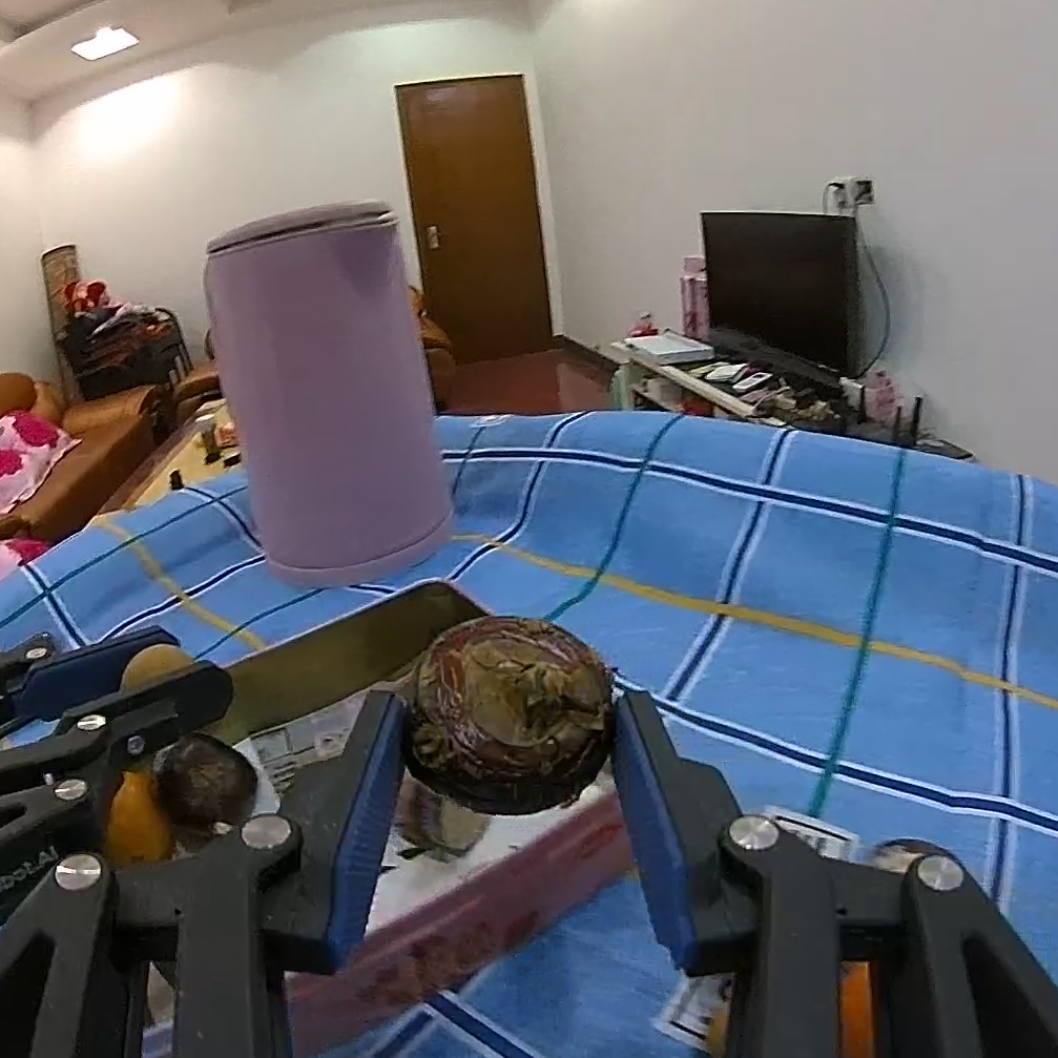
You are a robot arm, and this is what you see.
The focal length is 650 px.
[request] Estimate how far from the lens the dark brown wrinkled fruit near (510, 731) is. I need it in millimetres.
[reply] 107
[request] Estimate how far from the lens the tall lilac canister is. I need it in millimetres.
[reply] 331
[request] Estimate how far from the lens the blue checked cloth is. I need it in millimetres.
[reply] 232
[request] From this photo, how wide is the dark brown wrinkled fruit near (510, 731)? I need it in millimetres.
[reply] 35
